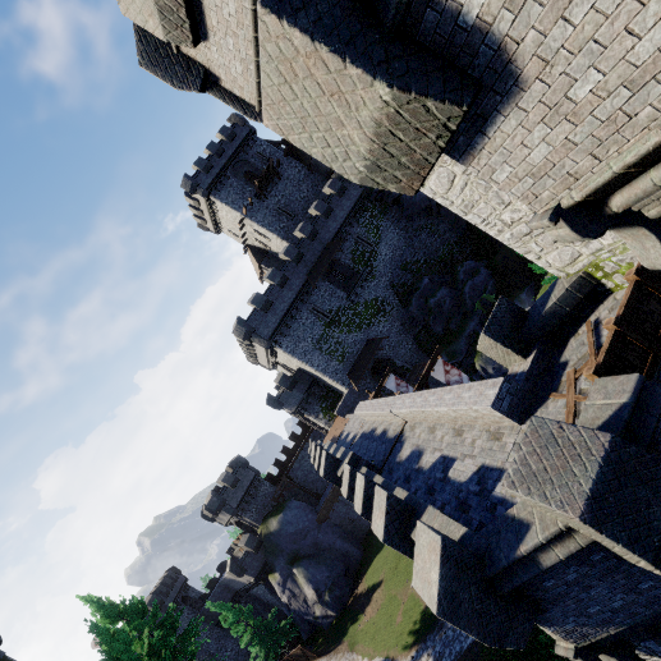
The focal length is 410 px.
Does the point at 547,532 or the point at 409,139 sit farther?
the point at 547,532

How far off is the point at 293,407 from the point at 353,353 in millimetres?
9900

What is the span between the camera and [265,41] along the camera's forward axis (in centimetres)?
347

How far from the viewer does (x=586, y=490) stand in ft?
18.3

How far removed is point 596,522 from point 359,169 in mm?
5560

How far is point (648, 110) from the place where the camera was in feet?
9.33

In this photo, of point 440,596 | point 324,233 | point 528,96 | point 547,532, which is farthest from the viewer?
point 324,233

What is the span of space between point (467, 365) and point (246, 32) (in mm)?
34853

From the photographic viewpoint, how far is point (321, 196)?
166 feet

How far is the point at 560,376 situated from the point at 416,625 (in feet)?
84.7

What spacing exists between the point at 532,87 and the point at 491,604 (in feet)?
26.6

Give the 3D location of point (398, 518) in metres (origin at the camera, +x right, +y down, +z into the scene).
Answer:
(1.90, 5.26, 11.20)

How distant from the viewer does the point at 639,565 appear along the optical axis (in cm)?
604

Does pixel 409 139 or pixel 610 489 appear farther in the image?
pixel 610 489

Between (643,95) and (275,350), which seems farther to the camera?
(275,350)

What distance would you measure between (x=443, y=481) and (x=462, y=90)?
12431 mm

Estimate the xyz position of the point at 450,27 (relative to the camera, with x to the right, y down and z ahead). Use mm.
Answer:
(899, -2250, 3100)

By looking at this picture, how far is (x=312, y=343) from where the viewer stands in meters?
41.2

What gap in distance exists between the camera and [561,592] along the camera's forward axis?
23.3 ft

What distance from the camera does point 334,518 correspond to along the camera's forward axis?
45.4 m

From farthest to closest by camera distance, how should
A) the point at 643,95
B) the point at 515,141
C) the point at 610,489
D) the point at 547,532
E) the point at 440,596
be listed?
the point at 440,596 > the point at 547,532 > the point at 610,489 > the point at 515,141 > the point at 643,95

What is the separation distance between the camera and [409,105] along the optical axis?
3336 mm

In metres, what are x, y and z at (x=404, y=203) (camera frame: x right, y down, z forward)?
(8.14, -13.74, 44.91)
